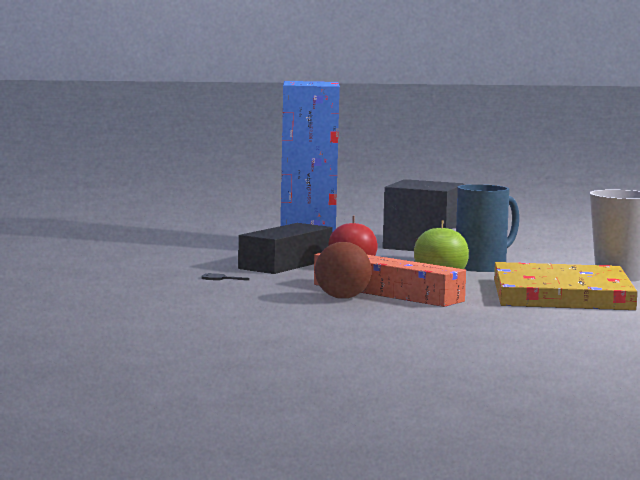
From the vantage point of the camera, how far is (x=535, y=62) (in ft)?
18.482

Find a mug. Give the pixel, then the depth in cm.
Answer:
(486, 224), 215.2 cm

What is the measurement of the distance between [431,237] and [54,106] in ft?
8.202

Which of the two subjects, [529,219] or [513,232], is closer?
[513,232]

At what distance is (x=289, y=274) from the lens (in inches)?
83.20

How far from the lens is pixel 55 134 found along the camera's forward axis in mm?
3715

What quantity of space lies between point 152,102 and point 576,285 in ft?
9.148

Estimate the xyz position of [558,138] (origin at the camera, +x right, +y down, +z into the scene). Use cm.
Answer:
(55.5, -23.6, 389.2)

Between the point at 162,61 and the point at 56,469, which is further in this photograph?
the point at 162,61

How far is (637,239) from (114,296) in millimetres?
662

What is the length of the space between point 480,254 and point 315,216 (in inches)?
9.40

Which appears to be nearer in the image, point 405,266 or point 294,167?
point 405,266

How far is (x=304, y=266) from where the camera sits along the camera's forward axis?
216.9 cm

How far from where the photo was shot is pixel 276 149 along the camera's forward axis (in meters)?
3.522

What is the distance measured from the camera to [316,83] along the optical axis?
89.14 inches

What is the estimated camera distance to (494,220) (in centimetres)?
215.4

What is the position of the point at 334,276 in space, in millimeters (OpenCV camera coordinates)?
(17, 42, 1935)

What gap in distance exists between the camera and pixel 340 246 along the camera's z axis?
6.391ft
